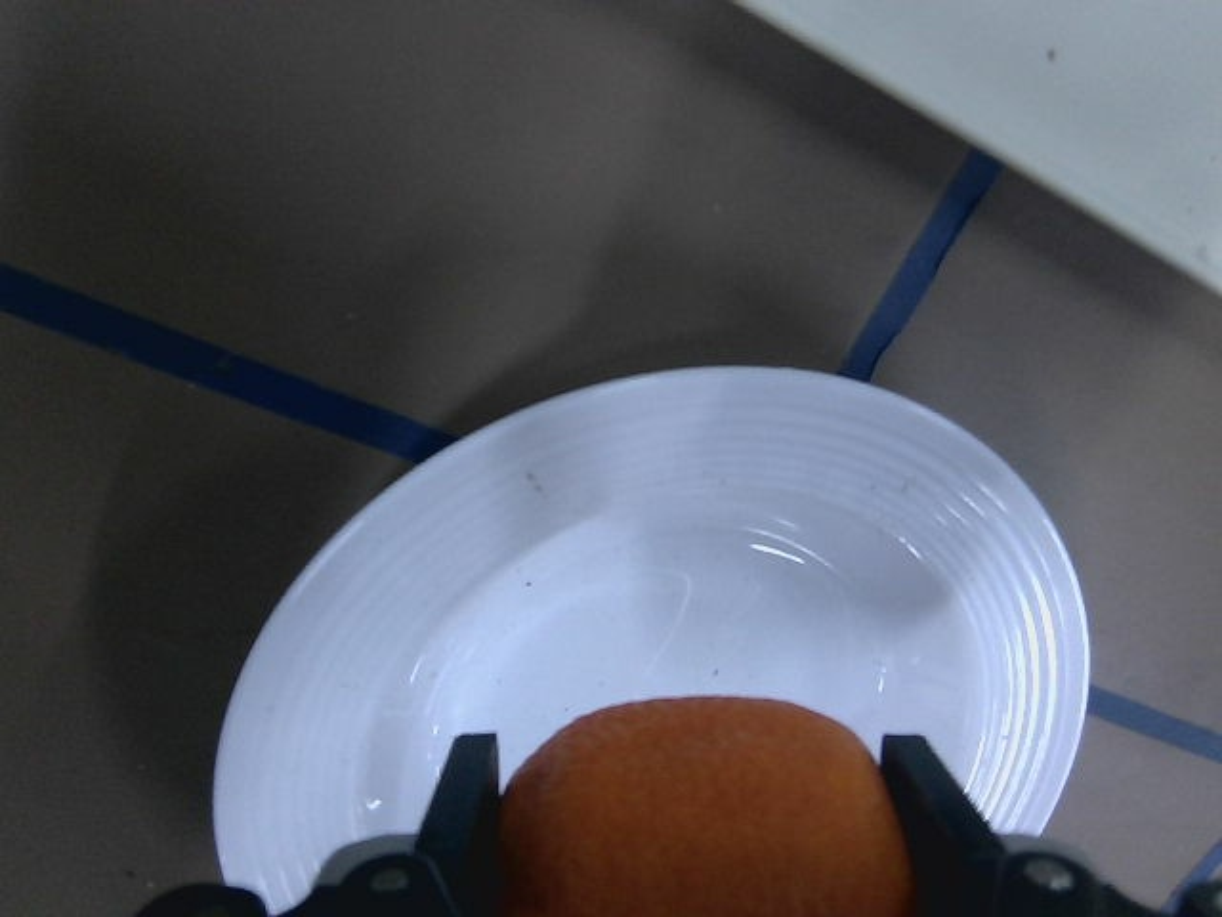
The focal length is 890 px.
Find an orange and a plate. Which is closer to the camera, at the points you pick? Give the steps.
Orange: pixel (711, 807), depth ≈ 14.2 cm
Plate: pixel (711, 530), depth ≈ 21.1 cm
Depths: 14.2 < 21.1
Closer: orange
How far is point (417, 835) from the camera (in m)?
0.124
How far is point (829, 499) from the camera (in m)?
0.203
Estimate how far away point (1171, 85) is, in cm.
20.9
